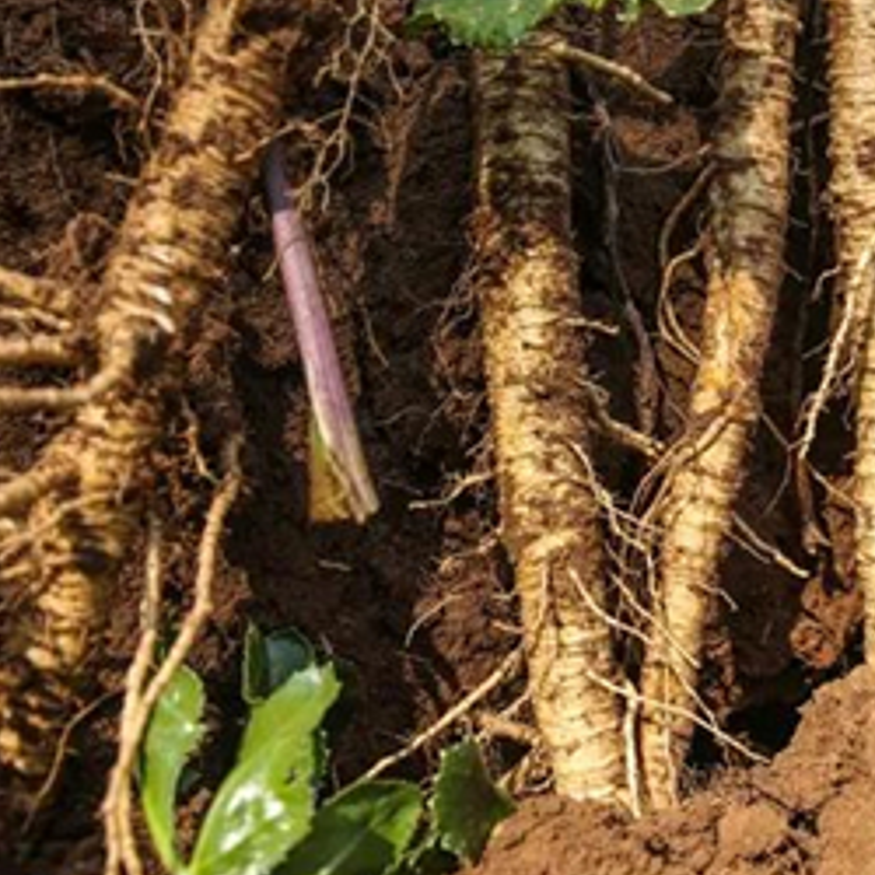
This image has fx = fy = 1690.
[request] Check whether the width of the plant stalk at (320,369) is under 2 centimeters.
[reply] yes
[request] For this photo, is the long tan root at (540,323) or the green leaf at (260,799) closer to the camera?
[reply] green leaf
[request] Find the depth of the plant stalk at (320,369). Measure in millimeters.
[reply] 465
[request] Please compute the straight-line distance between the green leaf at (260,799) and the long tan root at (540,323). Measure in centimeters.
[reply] 15.7
